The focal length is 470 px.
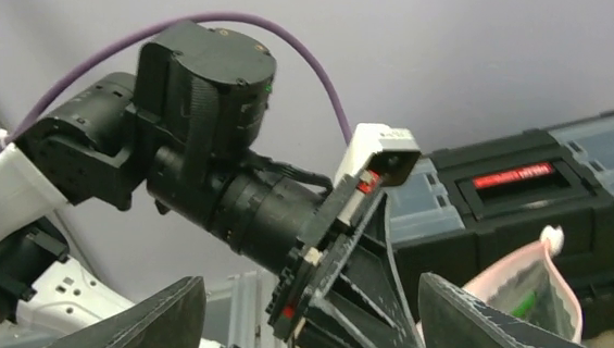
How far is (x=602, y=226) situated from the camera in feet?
1.53

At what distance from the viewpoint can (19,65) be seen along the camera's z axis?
1.958ft

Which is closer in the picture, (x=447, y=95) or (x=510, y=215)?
(x=510, y=215)

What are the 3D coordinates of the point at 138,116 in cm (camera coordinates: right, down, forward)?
(-9.3, -3.2, 26.2)

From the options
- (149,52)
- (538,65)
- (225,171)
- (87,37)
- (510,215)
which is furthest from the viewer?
(538,65)

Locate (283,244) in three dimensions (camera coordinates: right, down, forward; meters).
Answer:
(-0.014, 0.040, 0.275)

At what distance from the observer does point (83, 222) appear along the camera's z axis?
0.74 meters

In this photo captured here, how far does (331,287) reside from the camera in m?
0.26

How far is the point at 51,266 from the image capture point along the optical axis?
458 mm

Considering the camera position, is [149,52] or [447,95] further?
[447,95]

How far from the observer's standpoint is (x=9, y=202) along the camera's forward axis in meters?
0.35

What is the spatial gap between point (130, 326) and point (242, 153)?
0.613 feet

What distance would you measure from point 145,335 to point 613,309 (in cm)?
58.8

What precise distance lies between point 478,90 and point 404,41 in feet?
0.44

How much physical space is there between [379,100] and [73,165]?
1.492ft

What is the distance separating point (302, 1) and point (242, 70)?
37.9 cm

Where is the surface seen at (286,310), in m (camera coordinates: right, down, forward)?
(-0.011, 0.076, 0.265)

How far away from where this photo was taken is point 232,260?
79.1 cm

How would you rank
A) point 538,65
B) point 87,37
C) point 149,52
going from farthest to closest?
point 538,65 → point 87,37 → point 149,52

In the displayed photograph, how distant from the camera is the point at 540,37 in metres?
0.62

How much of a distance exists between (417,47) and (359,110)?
116mm

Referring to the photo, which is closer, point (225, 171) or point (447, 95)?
point (225, 171)

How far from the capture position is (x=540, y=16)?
1.990 ft
